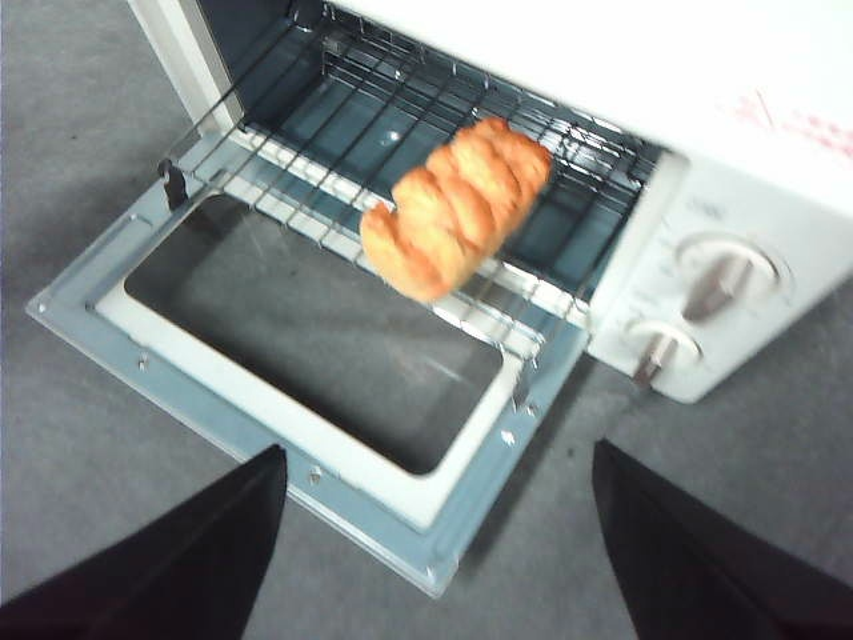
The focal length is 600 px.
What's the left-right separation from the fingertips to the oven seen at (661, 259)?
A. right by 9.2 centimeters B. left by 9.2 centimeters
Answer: A
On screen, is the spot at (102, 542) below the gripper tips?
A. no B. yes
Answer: B
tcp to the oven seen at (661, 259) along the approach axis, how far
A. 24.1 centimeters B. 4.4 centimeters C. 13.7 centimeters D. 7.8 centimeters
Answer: C
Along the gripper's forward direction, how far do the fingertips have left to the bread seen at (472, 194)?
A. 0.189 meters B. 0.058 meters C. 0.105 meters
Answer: A
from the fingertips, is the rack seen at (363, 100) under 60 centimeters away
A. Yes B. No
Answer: A
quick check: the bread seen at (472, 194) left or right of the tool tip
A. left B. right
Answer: B
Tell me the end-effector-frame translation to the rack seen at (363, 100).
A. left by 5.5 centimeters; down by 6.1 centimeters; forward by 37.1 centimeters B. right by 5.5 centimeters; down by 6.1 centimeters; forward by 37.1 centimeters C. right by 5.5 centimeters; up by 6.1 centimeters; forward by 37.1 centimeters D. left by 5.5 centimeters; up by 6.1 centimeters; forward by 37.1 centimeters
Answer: D
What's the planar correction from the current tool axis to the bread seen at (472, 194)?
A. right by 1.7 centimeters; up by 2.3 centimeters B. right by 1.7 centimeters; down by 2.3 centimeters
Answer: A
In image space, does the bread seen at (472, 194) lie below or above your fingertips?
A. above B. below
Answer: A
